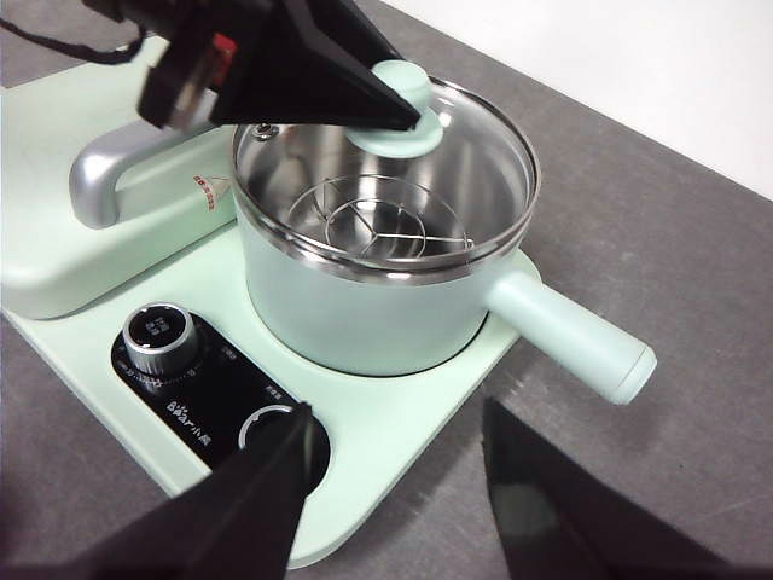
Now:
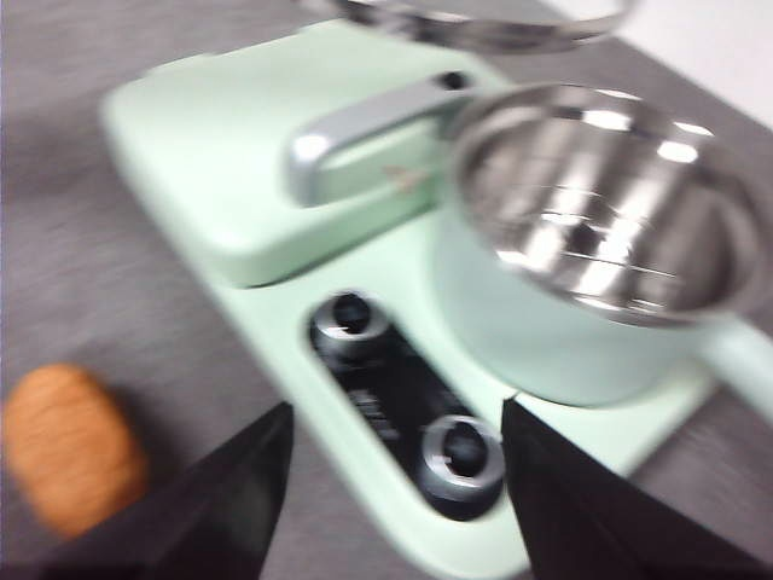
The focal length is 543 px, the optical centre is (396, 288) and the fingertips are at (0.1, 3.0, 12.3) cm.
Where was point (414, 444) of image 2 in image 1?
[229, 444]
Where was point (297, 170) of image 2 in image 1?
[83, 192]
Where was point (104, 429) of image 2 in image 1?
out of view
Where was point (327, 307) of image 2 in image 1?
[134, 325]
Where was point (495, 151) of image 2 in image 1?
[278, 155]
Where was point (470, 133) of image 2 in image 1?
[247, 142]
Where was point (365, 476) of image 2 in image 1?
[177, 486]
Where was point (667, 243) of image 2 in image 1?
[458, 206]
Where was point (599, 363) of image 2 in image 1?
[404, 329]
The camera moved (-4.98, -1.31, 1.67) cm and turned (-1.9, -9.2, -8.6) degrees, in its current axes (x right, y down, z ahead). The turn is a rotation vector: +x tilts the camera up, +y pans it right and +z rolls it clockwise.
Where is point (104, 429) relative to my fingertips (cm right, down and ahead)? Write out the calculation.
Match in image 1: out of view, so can't triangulate
Estimated depth ~ 26.0 cm
Right of the camera ~ -13.8 cm
Down from the camera ~ 6.7 cm
Offset = (right, down, depth) - fingertips = (-13.8, 6.7, 26.0) - (0.1, 3.0, 12.3) = (-13.9, 3.7, 13.7) cm
Between the fingers? no
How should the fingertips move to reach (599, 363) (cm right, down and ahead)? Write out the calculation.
Match in image 1: (404, 329)
Lens distortion: small
With the camera's turn undone = (404, 329) rotated by (1.9, 9.2, 8.6) degrees = (487, 319)
Disparity in x = 487 - 599 = -112 px
Pixels from centre = 487 - 396 = 91 px
Depth = (focal length * move right - pixels from centre * move ahead) / disparity = (543 * (-4.98) - 91 * 1.67) / (-112) = (-2704.14 - 151.97) / (-112) = -2856.11 / (-112) = 25.5 cm
Right of the camera = (x - centre x) * depth / focal length = (599 - 396) * 25.5 / 543 = 9.5 cm
Down from the camera = (y - centre y) * depth / focal length = (363 - 288) * 25.5 / 543 = 3.5 cm
Offset = (right, down, depth) - fingertips = (9.5, 3.5, 25.5) - (0.1, 3.0, 12.3) = (9.4, 0.5, 13.2) cm
Between the fingers? no
